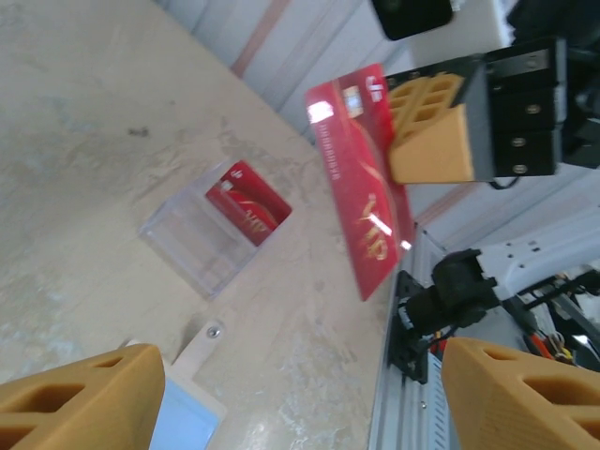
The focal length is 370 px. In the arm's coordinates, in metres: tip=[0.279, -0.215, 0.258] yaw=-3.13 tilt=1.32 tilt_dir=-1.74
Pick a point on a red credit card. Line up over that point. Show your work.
Red credit card: at (242, 196)
Spot straight below the gripper: below the picture
Error right in the picture ≈ 0.049 m
Error up in the picture ≈ 0.279 m
Picture right, in the arm's axes = (cos(yaw), sin(yaw)) = (cos(-3.13), sin(-3.13)) = (-1.000, -0.012)
Picture up, in the arm's axes = (-sin(yaw), cos(yaw)) = (0.012, -1.000)
Move = error right × picture right + error up × picture up = 0.049 × (-1.000, -0.012) + 0.279 × (0.012, -1.000) = (-0.046, -0.280) m
New position = tip + move = (0.279, -0.215) + (-0.046, -0.280) = (0.233, -0.495) m
Distance to move = √((-0.046)² + (-0.280)²) = 0.284 m
Lined up to begin with (within 0.02 m)? 0.284 ≥ 0.02, so no
